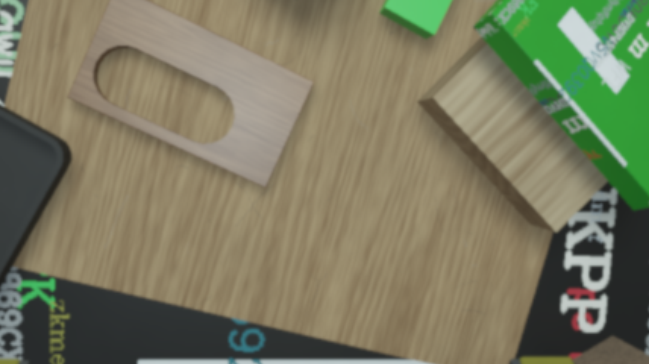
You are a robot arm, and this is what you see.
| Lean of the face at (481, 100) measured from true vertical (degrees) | 90 |
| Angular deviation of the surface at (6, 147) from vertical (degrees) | 90 |
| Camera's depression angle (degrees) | 83 |
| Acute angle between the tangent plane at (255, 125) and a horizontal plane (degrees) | 0 |
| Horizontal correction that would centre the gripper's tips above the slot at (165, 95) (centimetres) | 7.9 |
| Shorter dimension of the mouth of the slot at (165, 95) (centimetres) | 2.8 |
